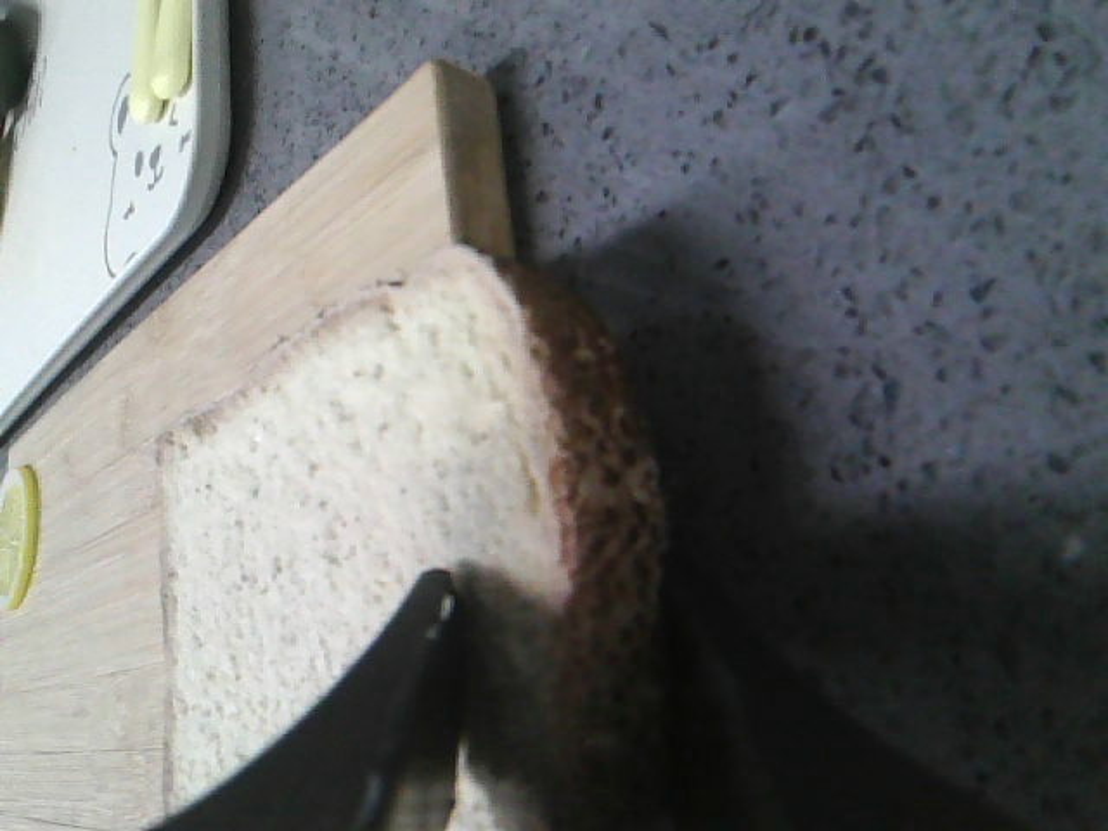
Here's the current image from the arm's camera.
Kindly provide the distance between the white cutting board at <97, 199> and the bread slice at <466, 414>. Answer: 33.0 cm
